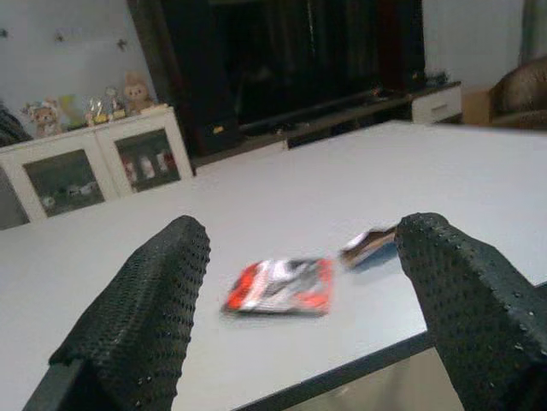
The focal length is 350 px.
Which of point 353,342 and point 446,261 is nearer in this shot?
point 446,261

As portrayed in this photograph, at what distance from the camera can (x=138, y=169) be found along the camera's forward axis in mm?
1521

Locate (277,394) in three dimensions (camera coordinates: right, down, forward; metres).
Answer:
(0.001, 0.126, 0.231)

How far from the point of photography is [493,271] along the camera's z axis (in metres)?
0.068

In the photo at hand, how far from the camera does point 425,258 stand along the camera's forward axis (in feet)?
0.292

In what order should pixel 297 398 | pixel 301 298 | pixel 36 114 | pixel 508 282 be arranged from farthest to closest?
pixel 36 114 > pixel 301 298 > pixel 297 398 > pixel 508 282

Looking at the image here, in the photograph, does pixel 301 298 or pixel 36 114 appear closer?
pixel 301 298

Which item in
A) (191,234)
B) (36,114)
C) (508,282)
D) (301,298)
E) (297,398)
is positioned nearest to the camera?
(508,282)

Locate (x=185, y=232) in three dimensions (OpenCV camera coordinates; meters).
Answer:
(-0.023, 0.007, 0.088)

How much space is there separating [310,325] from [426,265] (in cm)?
21.1

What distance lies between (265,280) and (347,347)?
109 millimetres

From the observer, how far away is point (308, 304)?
0.298m

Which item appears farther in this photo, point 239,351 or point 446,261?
point 239,351

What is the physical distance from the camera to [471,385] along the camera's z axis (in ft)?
0.228

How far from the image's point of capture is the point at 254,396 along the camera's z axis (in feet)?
0.765

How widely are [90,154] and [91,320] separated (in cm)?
154.8

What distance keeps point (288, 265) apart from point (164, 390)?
288 mm

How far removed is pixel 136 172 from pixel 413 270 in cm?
157.1

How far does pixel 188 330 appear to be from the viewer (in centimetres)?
8.3

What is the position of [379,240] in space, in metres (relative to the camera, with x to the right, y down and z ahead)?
(0.101, 0.035, 0.339)

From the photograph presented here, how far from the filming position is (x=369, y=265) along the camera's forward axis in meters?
0.341

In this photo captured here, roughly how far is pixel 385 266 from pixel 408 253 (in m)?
0.250

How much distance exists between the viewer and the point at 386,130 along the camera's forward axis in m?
0.866
